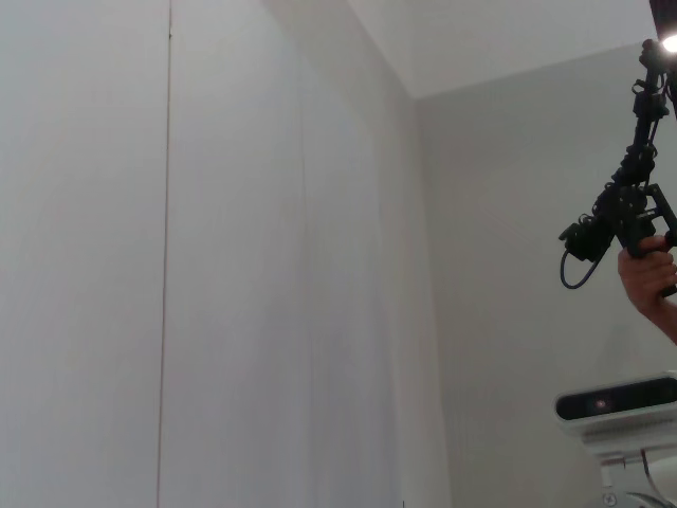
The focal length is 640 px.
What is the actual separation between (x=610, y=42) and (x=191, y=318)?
1.494 meters

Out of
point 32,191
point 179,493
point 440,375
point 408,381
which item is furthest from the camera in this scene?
point 440,375

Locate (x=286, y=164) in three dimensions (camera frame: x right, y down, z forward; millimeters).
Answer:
(-73, -148, 1031)

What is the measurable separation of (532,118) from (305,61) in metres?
0.827

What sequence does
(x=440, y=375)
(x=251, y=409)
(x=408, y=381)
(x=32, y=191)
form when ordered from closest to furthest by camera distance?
(x=32, y=191) → (x=251, y=409) → (x=408, y=381) → (x=440, y=375)

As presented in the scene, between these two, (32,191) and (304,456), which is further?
(304,456)

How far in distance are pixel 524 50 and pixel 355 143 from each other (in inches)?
29.72

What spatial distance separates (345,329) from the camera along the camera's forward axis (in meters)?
1.134

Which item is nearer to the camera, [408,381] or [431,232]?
[408,381]

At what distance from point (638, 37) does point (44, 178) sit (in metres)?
1.636

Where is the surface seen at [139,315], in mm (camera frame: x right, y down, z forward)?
(-196, 60, 659)

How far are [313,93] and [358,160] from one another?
20.6cm

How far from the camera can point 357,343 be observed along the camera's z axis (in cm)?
117.3

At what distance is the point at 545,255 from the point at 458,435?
0.499m

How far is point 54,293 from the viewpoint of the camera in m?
0.567

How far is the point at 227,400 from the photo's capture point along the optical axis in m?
0.776

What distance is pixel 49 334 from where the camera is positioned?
0.555 meters

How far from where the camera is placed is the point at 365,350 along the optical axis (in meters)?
1.199

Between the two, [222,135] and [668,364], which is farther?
[668,364]

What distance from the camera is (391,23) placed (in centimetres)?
180.5

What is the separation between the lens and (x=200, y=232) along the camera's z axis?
2.570ft

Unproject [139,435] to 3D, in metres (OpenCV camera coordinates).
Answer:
(-0.187, 0.174, 0.632)

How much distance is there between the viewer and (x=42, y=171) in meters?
0.580
